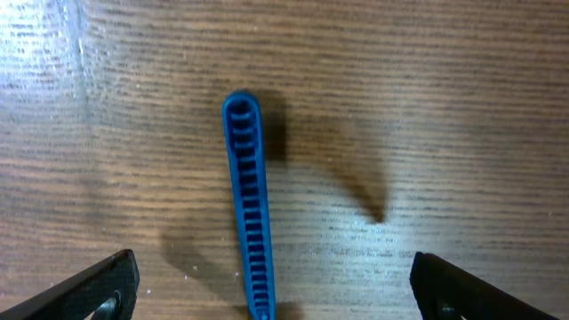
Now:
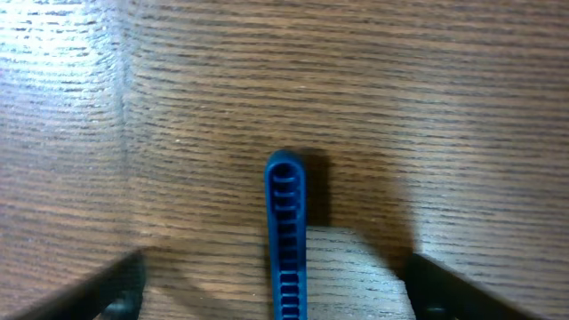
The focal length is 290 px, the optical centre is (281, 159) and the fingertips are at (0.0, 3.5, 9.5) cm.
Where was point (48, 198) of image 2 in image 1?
[9, 150]
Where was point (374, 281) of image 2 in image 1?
[335, 219]
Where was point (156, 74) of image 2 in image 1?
[110, 17]
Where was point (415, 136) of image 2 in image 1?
[364, 76]
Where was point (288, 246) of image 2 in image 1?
[249, 183]
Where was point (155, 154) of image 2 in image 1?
[116, 100]
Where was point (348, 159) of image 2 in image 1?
[302, 100]
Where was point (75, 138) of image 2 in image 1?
[32, 85]
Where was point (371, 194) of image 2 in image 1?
[326, 134]
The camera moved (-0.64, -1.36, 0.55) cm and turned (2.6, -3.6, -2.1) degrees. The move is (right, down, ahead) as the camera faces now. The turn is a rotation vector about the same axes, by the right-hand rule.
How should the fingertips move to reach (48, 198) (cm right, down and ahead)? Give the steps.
Same point in image 1: (9, 150)
Lens distortion: small
Corrected for the turn = (9, 150) rotated by (-2.6, 3.6, 2.1) degrees = (42, 154)
Parallax in y = 154 − 198 = -44 px
Pixels from centre = 154 − 159 = -5 px
Depth = (focal length × move down − pixels from centre × move ahead) ÷ parallax = (290 × (-1.36) − (-5) × 0.55) ÷ (-44) = (-394.4 − (-2.75)) ÷ (-44) = -391.65 ÷ (-44) = 8.9 cm
Right of the camera ≈ -7.3 cm
Down from the camera ≈ 1.2 cm
From the fingertips = (right, down, depth) − fingertips = (-7.3, 1.2, 8.9) − (0.0, 3.5, 9.5) = (-7.3, -2.3, -0.6) cm
Would closing now pinch that exact spot? no
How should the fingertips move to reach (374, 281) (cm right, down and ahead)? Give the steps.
Same point in image 1: (335, 219)
Lens distortion: small
Corrected for the turn = (335, 219) rotated by (-2.6, 3.6, 2.1) degrees = (352, 236)
Parallax in y = 236 − 281 = -45 px
Pixels from centre = 236 − 159 = 77 px
Depth = (focal length × move down − pixels from centre × move ahead) ÷ parallax = (290 × (-1.36) − 77 × 0.55) ÷ (-45) = (-394.4 − 42.35) ÷ (-45) = -436.75 ÷ (-45) = 9.7 cm
Right of the camera = (x − centre x) × depth ÷ focal length = (374 − 281) × 9.7 ÷ 290 = 3.1 cm
Down from the camera = (y − centre y) × depth ÷ focal length = (281 − 159) × 9.7 ÷ 290 = 4.1 cm
From the fingertips = (right, down, depth) − fingertips = (3.1, 4.1, 9.7) − (0.0, 3.5, 9.5) = (3.1, 0.6, 0.2) cm
Would closing now pinch that exact spot? maybe
